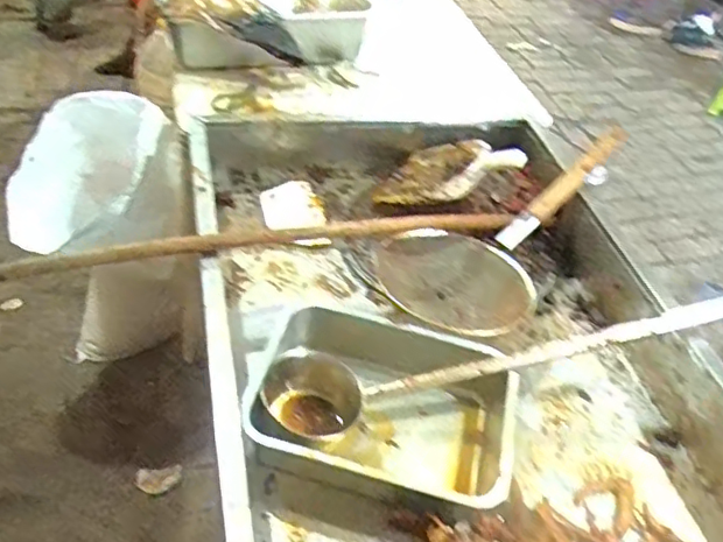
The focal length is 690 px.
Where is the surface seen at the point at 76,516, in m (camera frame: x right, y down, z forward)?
(-0.698, 0.602, 1.665)

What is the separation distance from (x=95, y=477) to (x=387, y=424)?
1033 millimetres

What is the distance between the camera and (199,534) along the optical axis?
1.788 metres

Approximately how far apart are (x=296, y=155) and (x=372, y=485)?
86.8 centimetres

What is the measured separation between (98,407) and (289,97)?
101.8cm

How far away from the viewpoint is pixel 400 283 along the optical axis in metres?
1.310

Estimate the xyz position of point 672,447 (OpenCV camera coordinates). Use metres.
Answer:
(0.524, 0.297, 1.188)

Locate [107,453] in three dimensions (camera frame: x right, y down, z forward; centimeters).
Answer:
(-68.1, 49.2, 183.3)

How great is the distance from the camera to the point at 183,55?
1581 millimetres

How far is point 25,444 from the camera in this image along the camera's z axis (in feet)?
5.990

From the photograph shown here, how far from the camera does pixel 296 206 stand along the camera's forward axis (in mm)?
1500

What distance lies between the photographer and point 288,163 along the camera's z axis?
1616 mm

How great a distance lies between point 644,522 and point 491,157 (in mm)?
712

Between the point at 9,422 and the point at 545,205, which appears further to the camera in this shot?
the point at 9,422

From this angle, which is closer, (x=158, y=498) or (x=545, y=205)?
(x=545, y=205)

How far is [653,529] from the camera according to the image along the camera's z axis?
1.062 m

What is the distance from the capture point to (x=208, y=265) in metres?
1.106

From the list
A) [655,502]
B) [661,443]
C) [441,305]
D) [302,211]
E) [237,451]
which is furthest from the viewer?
[302,211]

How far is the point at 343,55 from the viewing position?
178.1 cm

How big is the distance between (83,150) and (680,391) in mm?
1366

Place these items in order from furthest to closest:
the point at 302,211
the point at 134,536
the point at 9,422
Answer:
the point at 9,422, the point at 134,536, the point at 302,211

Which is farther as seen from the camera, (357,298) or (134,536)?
(134,536)

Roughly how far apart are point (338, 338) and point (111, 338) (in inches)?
34.75
